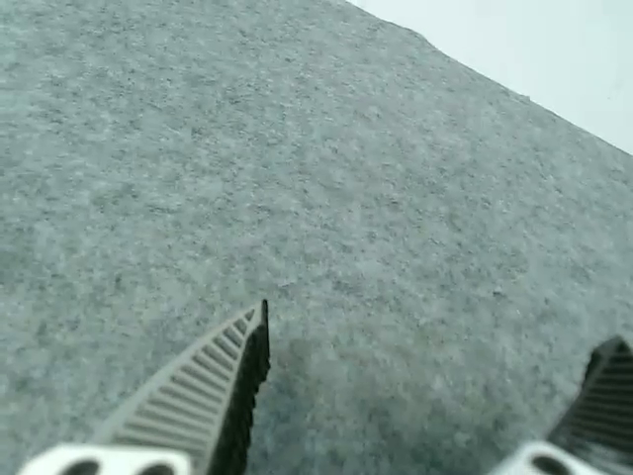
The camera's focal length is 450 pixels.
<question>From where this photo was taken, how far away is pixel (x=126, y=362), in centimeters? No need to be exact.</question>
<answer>15 cm</answer>
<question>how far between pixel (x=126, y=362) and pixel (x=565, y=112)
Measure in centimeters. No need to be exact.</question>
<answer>38 cm</answer>
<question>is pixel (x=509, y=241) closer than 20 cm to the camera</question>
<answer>No</answer>
